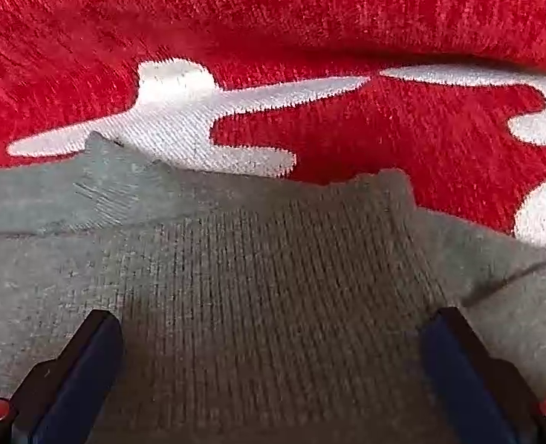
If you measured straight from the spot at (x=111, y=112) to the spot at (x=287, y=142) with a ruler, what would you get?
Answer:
9.4 centimeters
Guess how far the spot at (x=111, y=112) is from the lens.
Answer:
21.3 centimeters
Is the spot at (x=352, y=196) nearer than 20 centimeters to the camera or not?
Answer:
yes
